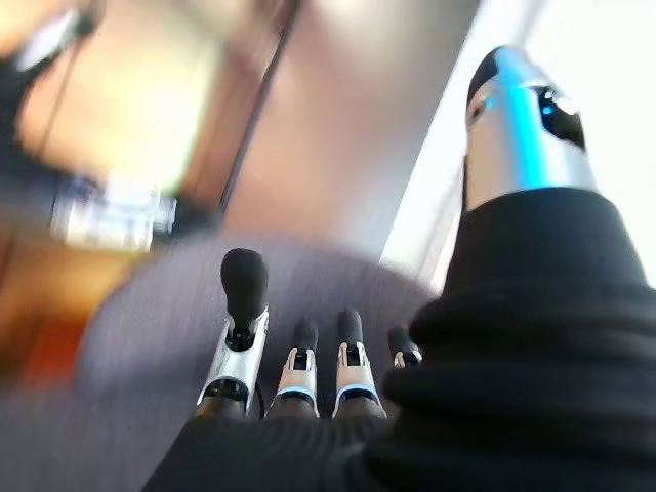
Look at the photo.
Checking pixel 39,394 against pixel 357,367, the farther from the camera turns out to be pixel 39,394.
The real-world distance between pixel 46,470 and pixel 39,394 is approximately 5 inches.
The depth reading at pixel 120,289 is 21 inches.
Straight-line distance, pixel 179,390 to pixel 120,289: 8 inches.
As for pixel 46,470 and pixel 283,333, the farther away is pixel 283,333.
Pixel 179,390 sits 21 inches from the camera.
